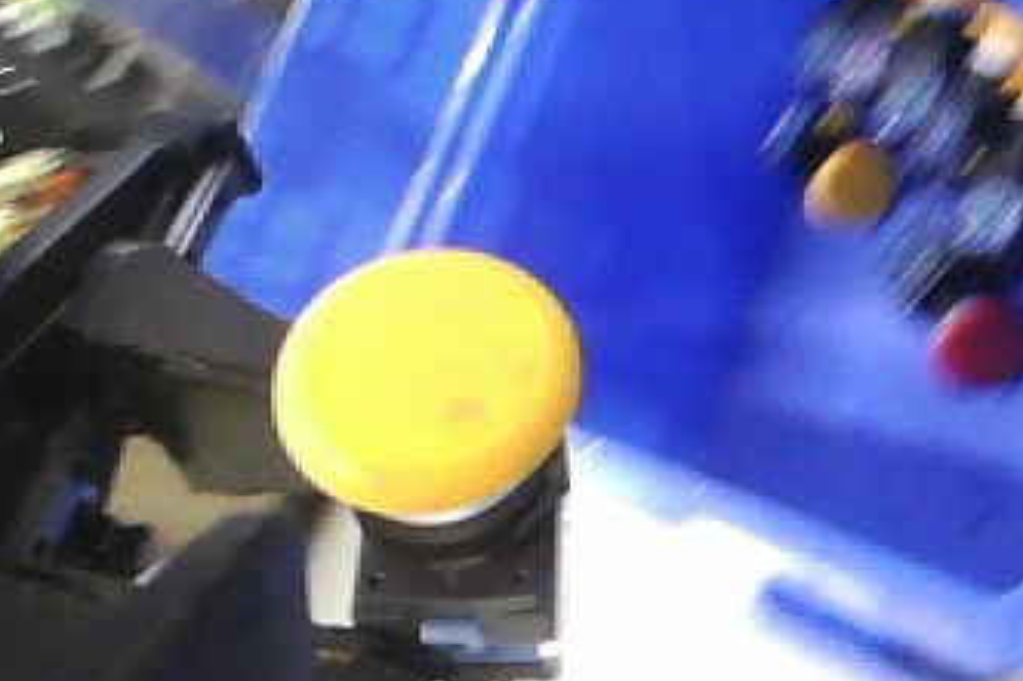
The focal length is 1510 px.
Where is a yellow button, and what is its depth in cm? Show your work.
Position in the image: (432, 377)
Endpoints: (275, 385), (580, 385)
Span in the image = 580 - 275 = 305 px
Real span ≈ 3.7 cm
Depth = focal length × real span / span in the image = 1510 × 3.7 / 305 = 18.3 cm
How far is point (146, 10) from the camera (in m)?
1.045
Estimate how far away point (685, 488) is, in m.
0.404
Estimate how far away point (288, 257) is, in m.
1.071
